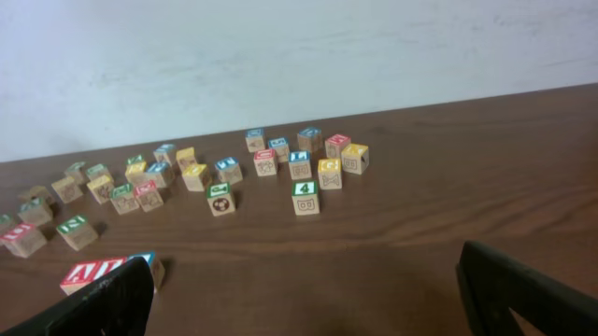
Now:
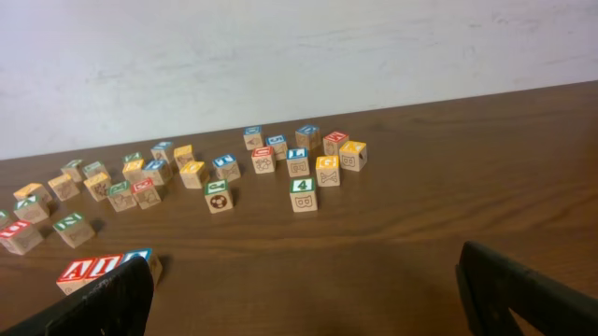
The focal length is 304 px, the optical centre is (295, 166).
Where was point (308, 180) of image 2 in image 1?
[310, 183]
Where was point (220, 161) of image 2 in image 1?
[223, 164]
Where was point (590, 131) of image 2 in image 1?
[592, 133]
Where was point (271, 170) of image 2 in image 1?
[273, 173]
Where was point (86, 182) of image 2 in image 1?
[89, 185]
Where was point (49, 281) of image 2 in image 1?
[54, 284]
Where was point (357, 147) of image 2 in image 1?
[359, 149]
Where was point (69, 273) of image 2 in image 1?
[73, 277]
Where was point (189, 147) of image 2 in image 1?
[191, 149]
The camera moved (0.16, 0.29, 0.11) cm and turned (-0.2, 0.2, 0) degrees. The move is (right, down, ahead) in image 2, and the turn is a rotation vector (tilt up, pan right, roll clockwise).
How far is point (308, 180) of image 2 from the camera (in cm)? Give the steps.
Match in image 1: (310, 183)
Lens distortion: small
With the camera's turn undone = (310, 183) rotated by (0.2, -0.2, 0) degrees = (309, 182)
Parallax in y = 182 - 180 = 2 px, too small to triangulate
Estimated depth ~ 38.0 cm
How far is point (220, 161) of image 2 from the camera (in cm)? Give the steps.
Match in image 1: (223, 164)
Lens distortion: small
With the camera's turn undone = (223, 164) rotated by (0.2, -0.2, 0) degrees = (222, 163)
Parallax in x = 222 - 220 = 2 px, too small to triangulate
Estimated depth ~ 45.6 cm
